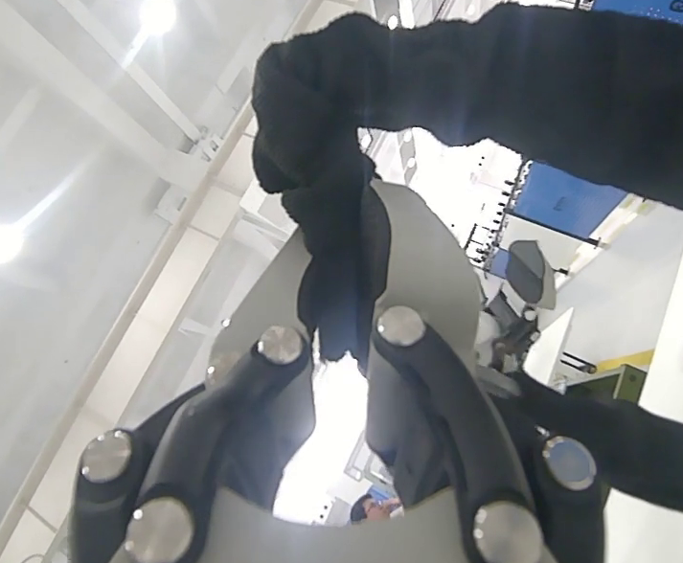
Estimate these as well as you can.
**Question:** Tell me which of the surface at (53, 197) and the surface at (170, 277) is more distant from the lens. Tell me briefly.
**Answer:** The surface at (170, 277) is the farther one.

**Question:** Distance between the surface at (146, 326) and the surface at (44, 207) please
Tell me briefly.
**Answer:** ~1.66 metres

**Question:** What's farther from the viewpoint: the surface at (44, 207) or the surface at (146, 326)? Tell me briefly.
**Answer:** The surface at (146, 326) is farther.

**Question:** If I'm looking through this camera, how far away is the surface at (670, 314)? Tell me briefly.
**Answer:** Maybe 0.63 metres.

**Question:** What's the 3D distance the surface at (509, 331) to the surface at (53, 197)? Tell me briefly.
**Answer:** Around 4.85 metres, point to point.

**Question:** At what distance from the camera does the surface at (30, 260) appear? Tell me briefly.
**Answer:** It's about 4.29 metres away.

